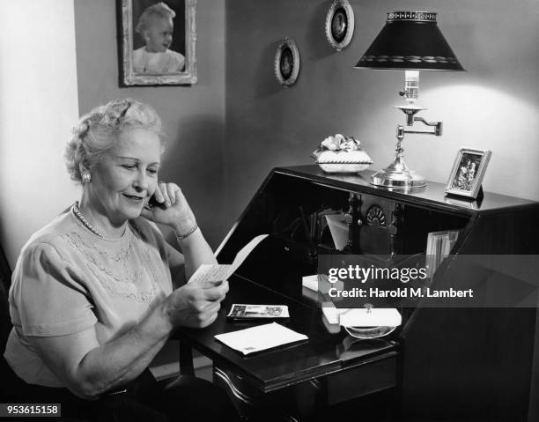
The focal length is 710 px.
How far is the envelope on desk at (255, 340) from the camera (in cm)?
203.1
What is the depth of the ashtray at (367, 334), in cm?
202.9
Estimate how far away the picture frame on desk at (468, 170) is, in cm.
223.6
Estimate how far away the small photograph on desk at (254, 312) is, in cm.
224.4
